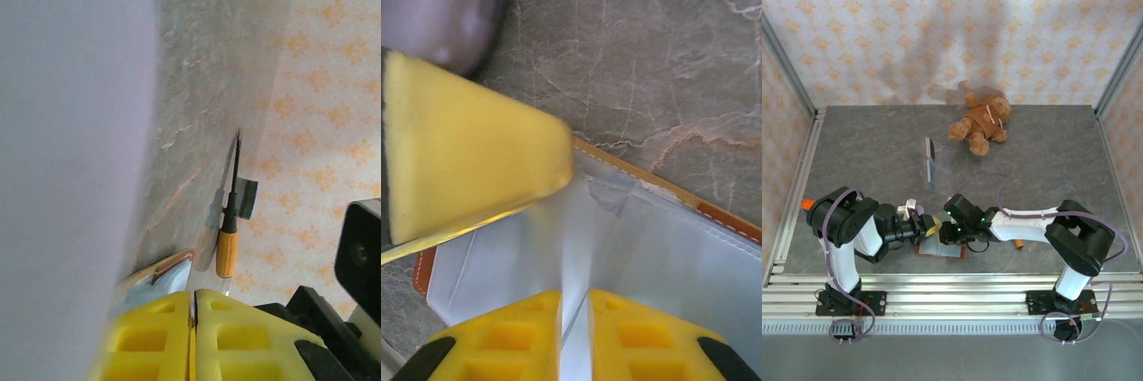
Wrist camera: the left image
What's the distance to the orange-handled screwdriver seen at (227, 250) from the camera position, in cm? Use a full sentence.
The z-distance from the camera to the orange-handled screwdriver seen at (227, 250) is 32.6 cm.
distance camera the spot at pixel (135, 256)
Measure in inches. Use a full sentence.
From where the picture was taken, the spot at pixel (135, 256) is about 4.4 in away.
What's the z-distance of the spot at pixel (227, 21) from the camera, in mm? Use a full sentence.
The spot at pixel (227, 21) is at a depth of 162 mm.
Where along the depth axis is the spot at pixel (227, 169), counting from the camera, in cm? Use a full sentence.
From the viewpoint of this photo, the spot at pixel (227, 169) is 28.7 cm away.
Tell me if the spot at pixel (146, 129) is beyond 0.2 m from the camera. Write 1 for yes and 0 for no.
0
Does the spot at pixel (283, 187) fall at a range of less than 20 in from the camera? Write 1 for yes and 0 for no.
0
